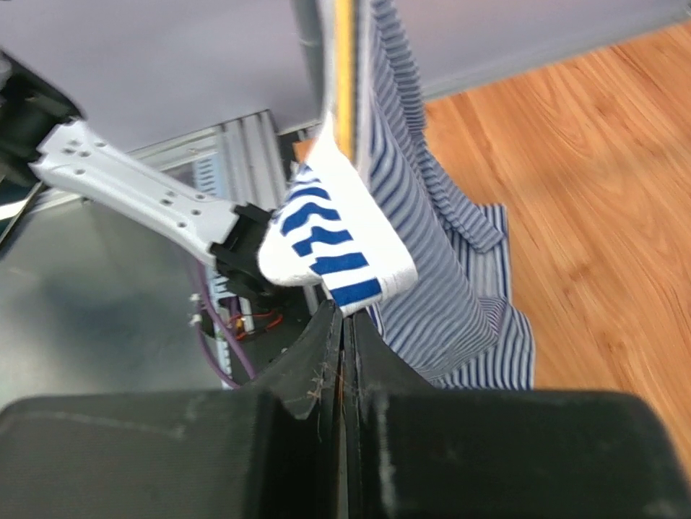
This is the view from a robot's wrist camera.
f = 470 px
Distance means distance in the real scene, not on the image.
Judging from the image, how far is point (214, 50) from point (23, 303)? About 44.2cm
What depth does the camera see point (214, 50) at? About 63.0cm
Report the depth value at point (97, 101). About 64.9cm
How far is point (466, 112) to point (97, 101)? About 52.5cm
Let me know whether point (326, 478) is farther from the camera than 12cm. (Y/N) N
